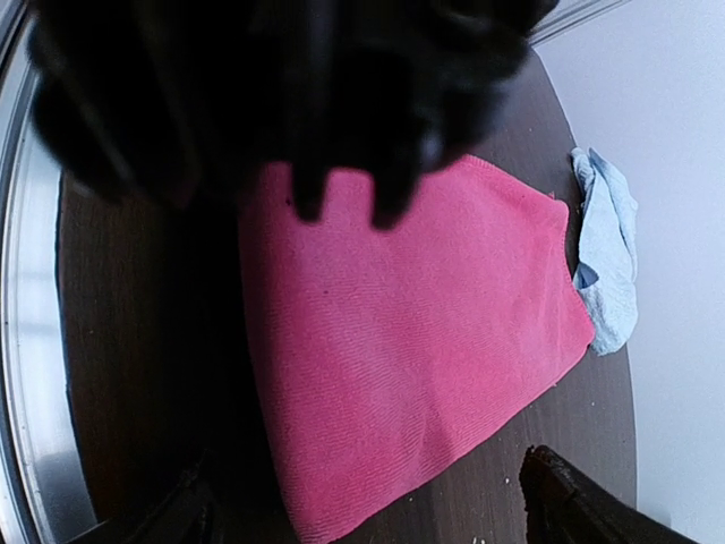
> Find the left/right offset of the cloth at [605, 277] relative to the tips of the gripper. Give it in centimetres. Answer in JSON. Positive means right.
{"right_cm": 23.3}
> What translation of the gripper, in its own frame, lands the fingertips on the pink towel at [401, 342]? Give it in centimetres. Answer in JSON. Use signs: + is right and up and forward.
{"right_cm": 1.0, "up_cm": 0.9, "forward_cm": 5.1}
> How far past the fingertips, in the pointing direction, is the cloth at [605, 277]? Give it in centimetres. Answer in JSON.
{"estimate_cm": 23.9}
